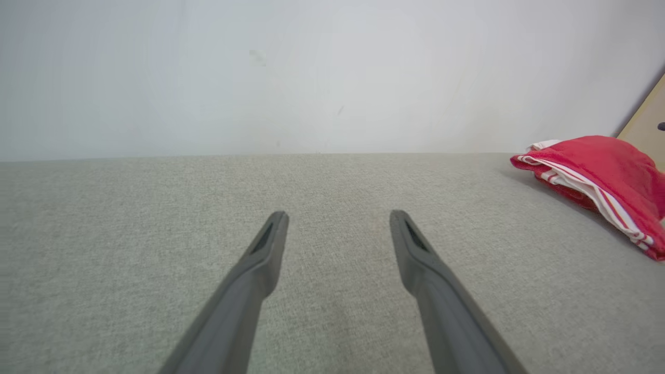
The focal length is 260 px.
From the lens, the spot at pixel (371, 204) is about 228 mm away.
From the lens, the spot at pixel (507, 210) is about 265 mm away.
From the lens, the spot at pixel (73, 106) is about 364 mm away.
From the lens, the spot at pixel (230, 110) is about 447 mm away.
From the lens, the spot at pixel (283, 198) is about 215 mm away.
